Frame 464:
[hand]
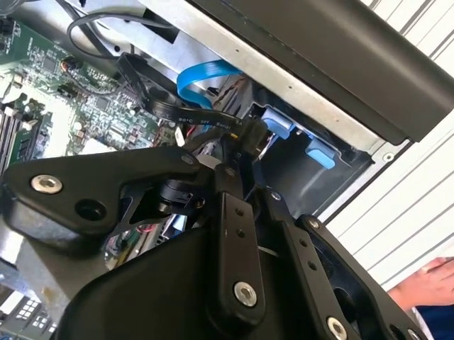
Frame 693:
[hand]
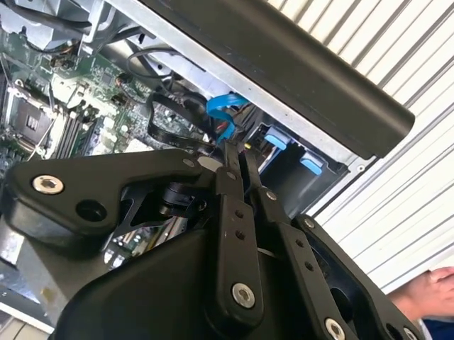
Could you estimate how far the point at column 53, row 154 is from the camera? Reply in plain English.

Around 0.411 m.

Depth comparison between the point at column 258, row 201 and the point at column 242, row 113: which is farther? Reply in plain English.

Looks like the point at column 242, row 113.

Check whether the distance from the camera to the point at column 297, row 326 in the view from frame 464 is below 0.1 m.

yes

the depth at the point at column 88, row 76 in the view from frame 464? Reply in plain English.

Somewhere near 0.279 m.

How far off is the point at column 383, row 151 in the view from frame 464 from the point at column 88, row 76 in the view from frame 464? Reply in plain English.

That's roughly 0.270 m.

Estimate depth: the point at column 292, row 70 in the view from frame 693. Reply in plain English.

It's 0.163 m away.

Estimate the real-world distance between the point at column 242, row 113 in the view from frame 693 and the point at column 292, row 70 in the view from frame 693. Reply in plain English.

Looks like 0.091 m.

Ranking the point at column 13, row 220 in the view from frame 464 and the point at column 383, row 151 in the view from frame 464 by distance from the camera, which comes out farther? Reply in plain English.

Probably the point at column 383, row 151 in the view from frame 464.

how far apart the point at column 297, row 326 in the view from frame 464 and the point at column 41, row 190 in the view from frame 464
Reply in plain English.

About 0.072 m, straight-line.

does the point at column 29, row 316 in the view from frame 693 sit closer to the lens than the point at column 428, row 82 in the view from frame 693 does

no

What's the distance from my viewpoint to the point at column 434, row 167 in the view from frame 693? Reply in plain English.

Roughly 0.335 m.

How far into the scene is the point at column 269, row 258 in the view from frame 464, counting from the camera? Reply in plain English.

0.092 m from the camera.

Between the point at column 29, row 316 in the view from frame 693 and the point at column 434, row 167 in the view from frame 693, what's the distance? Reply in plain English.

Roughly 0.537 m in a straight line.

